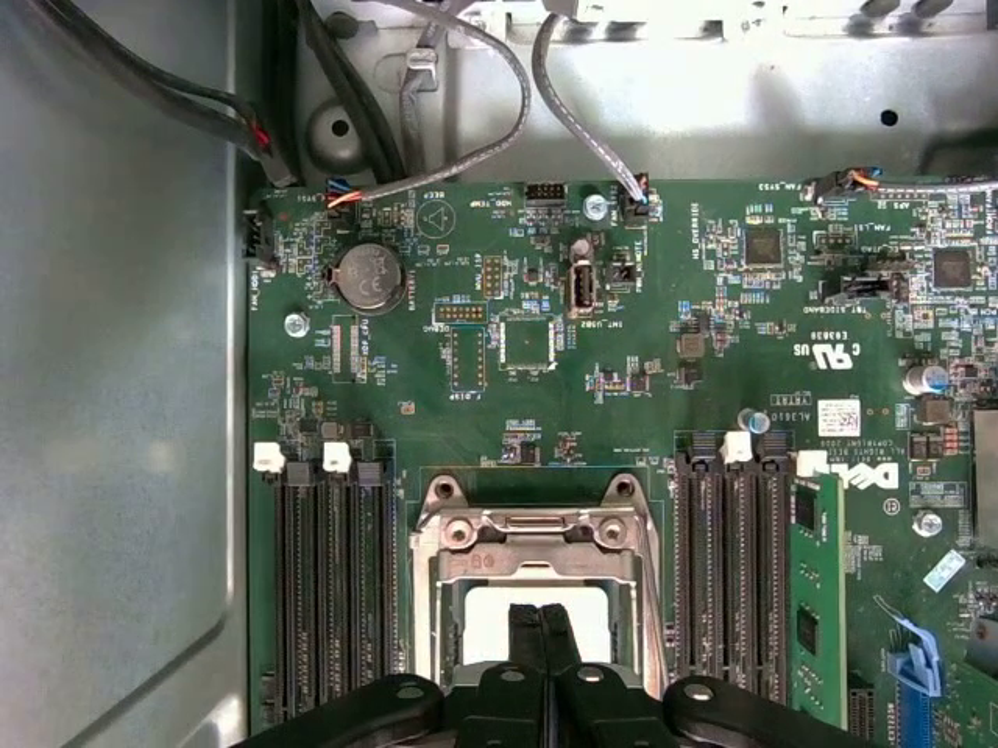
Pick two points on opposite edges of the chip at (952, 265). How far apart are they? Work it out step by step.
Physical span ≈ 1.3 cm
Opposite edges: (952, 248), (952, 289)
Apparent span = 289 − 248 = 41 px
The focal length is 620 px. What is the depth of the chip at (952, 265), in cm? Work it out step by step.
Distance = focal length × physical span / apparent span = 620 × 1.3 / 41 = 19.7 cm
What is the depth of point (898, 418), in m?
0.19
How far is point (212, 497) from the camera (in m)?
0.18
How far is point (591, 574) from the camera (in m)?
0.18
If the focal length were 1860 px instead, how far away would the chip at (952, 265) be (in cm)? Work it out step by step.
Distance = focal length × physical span / apparent span = 1860 × 1.3 / 41 = 59.0 cm
